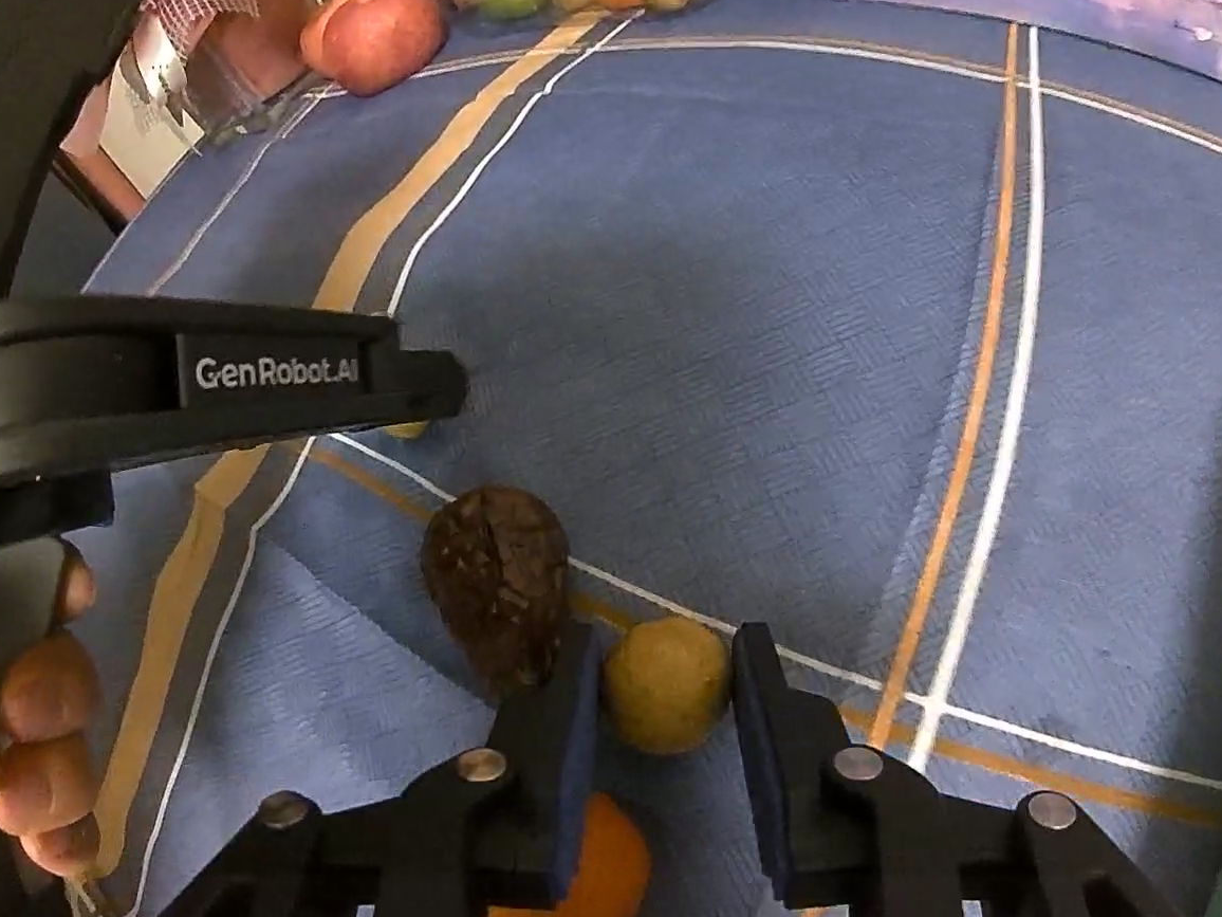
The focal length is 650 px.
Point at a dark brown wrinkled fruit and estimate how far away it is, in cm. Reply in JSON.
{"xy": [494, 553], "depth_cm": 13.4}
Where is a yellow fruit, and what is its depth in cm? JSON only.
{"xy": [670, 673], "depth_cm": 11.2}
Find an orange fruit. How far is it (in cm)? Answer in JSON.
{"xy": [611, 878], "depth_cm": 10.3}
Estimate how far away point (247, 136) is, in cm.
37.6
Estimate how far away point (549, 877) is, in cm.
6.3
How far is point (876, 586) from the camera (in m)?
0.135
